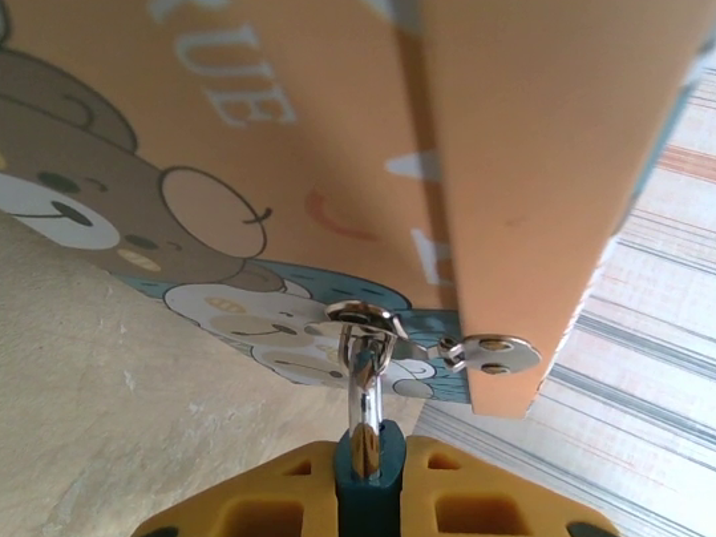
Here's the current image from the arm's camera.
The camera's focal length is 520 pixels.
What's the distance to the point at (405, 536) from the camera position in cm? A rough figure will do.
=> 6 cm
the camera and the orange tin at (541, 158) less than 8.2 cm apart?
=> Yes
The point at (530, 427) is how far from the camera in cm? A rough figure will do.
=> 65 cm
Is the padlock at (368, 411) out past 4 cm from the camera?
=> Yes
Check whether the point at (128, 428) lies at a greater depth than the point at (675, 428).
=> No
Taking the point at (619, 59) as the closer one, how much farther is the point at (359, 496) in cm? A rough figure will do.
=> 4 cm
